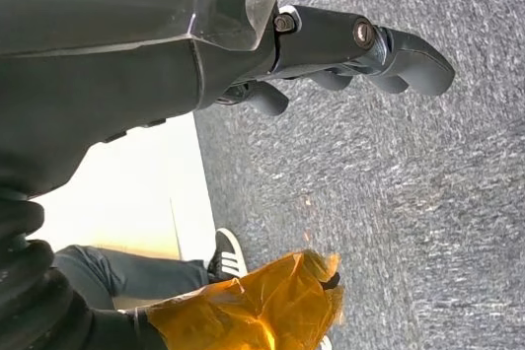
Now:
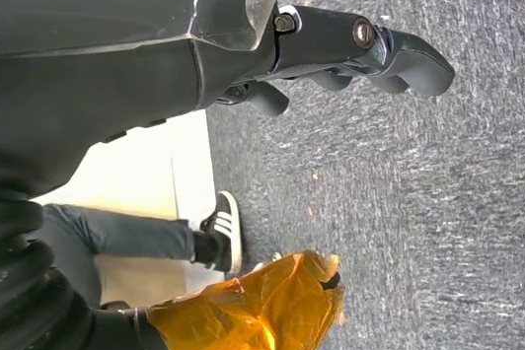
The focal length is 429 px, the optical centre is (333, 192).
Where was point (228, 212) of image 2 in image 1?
[231, 251]
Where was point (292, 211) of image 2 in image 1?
[290, 239]
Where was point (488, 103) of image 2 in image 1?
[458, 115]
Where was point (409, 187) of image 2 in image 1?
[395, 202]
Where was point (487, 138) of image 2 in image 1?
[460, 148]
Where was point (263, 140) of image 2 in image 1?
[257, 173]
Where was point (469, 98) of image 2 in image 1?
[440, 112]
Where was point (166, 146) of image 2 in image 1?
[166, 190]
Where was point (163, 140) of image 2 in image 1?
[162, 183]
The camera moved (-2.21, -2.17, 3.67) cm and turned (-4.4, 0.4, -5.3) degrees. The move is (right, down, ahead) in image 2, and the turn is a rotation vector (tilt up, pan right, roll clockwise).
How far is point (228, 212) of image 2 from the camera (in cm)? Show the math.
In image 1: (231, 251)
Lens distortion: small
With the camera's turn undone = (231, 251) rotated by (4.4, -0.4, 5.3) degrees = (225, 208)
Shift in y = 208 - 212 = -4 px, too small to triangulate
Depth by eye: about 115.7 cm
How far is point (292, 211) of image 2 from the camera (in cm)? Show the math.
In image 1: (290, 239)
Lens distortion: small
With the camera's turn undone = (290, 239) rotated by (4.4, -0.4, 5.3) degrees = (285, 202)
Shift in y = 202 - 211 = -9 px, too small to triangulate
Depth by eye: about 95.9 cm
